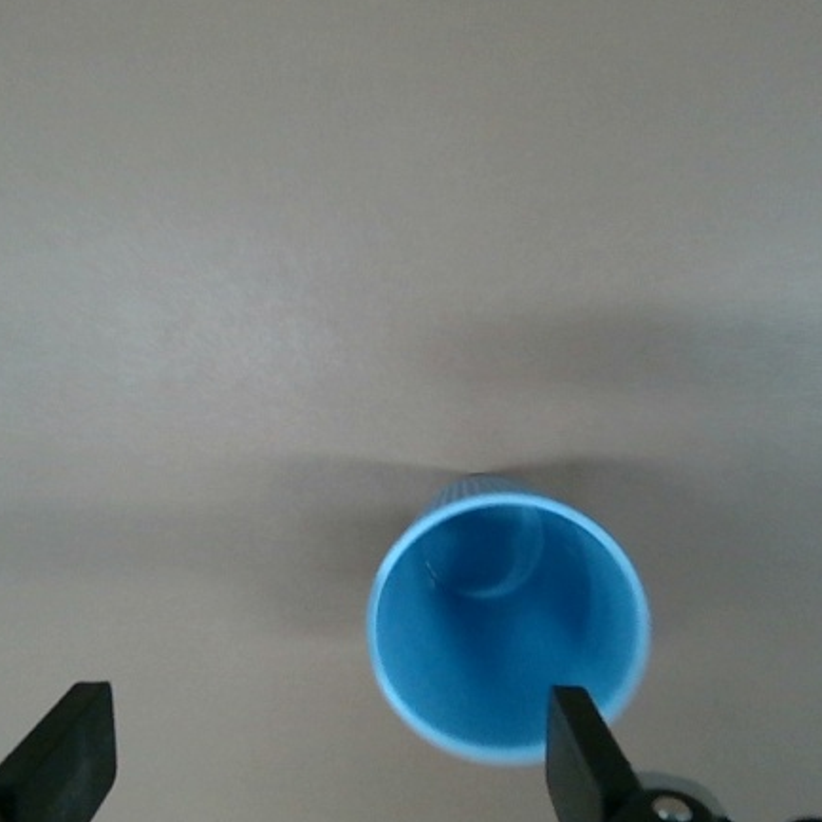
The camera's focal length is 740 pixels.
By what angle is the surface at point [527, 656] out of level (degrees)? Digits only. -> 84
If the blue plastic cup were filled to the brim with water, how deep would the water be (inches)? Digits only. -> 4.1
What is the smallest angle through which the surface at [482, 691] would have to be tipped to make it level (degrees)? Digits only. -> 87
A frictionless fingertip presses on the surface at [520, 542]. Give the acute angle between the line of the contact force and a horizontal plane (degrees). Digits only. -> 88
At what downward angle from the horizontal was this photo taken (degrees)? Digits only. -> 84
